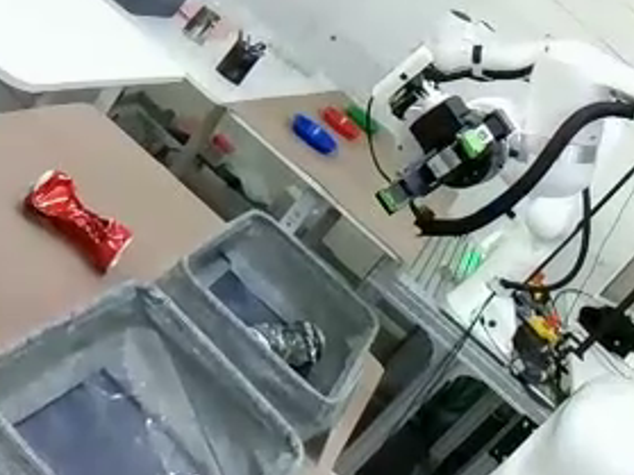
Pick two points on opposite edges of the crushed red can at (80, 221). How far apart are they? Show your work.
Actual size ≈ 12.0 cm
Edges: (37, 184), (120, 255)
Size in the image = √((120 - 37)² + (255 - 184)²) = 109 px
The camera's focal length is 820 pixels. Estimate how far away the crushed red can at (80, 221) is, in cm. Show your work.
Distance = focal length · actual size / size in the image = 820 · 12.0 / 109 = 90.3 cm
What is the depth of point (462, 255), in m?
2.56
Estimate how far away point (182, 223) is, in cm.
109.7
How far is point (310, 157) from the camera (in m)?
2.31
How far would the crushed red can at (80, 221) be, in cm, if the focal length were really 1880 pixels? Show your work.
Distance = focal length · actual size / size in the image = 1880 · 12.0 / 109 = 207.0 cm
